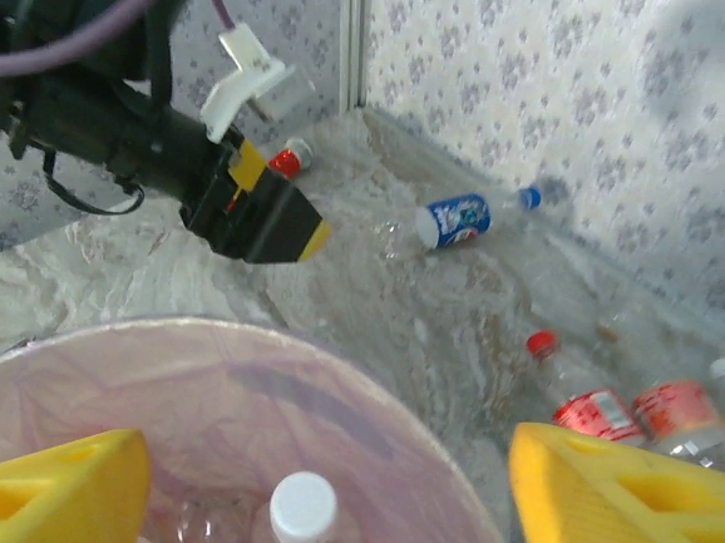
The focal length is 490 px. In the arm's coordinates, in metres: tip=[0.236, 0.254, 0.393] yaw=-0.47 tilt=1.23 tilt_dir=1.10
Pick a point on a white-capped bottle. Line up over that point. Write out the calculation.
White-capped bottle: at (304, 511)
Going straight down, the gripper lands: below the image
Offset right in the image ≈ -0.012 m
Offset up in the image ≈ 0.037 m
Image right, in the arm's axes = (cos(yaw), sin(yaw)) = (cos(-0.47), sin(-0.47)) = (0.892, -0.453)
Image up, in the arm's axes = (-sin(yaw), cos(yaw)) = (0.453, 0.892)
Move = offset right × image right + offset up × image up = -0.012 × (0.892, -0.453) + 0.037 × (0.453, 0.892) = (0.006, 0.038) m
New position = tip + move = (0.236, 0.254) + (0.006, 0.038) = (0.242, 0.292) m
Length of the move = √(0.006² + 0.038²) = 0.038 m
Lined up already (within 0.02 m)? 0.038 ≥ 0.02, so no
